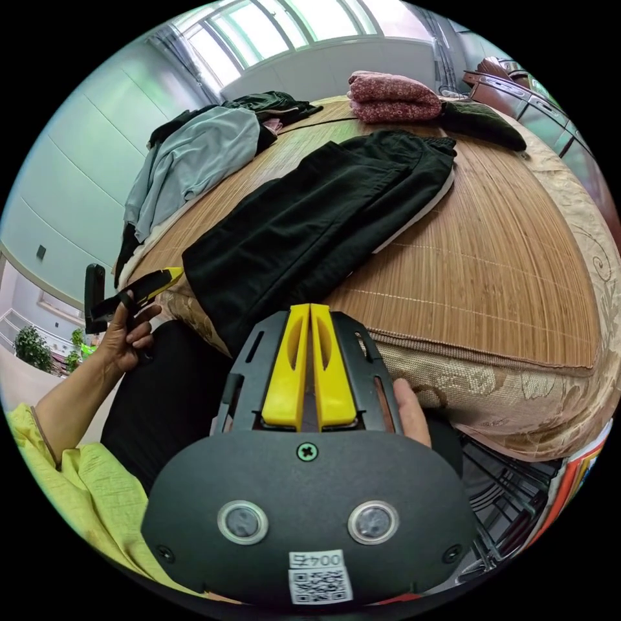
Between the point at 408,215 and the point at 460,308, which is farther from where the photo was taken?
the point at 408,215

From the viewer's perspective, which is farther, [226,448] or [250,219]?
[250,219]

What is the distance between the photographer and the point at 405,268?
0.227m

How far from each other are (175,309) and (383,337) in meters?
0.504

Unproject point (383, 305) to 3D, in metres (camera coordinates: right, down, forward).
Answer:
(0.098, -0.012, 0.219)

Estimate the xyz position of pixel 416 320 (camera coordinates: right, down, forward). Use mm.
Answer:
(134, 7, 199)

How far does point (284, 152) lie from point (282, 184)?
16.42 inches

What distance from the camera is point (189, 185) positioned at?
62.1cm

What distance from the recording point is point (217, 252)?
0.349 meters

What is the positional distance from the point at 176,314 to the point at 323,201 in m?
0.469

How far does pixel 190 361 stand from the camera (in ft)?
1.224

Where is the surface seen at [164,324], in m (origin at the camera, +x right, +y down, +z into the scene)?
(-0.400, 0.026, 0.414)

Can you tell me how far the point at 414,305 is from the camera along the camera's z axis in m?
0.206

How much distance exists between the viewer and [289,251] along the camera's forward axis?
28.7 cm

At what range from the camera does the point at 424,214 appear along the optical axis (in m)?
0.238

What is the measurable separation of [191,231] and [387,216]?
2.053 feet

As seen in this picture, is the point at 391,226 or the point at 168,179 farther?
the point at 168,179

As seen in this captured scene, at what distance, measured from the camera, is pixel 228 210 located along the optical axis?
0.485m

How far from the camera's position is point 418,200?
0.755 feet

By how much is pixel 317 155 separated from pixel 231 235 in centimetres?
27.3

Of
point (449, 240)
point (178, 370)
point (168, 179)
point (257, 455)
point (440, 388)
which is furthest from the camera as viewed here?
point (168, 179)

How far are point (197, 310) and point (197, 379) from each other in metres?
0.162

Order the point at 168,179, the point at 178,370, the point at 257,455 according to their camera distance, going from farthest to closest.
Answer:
the point at 168,179
the point at 178,370
the point at 257,455
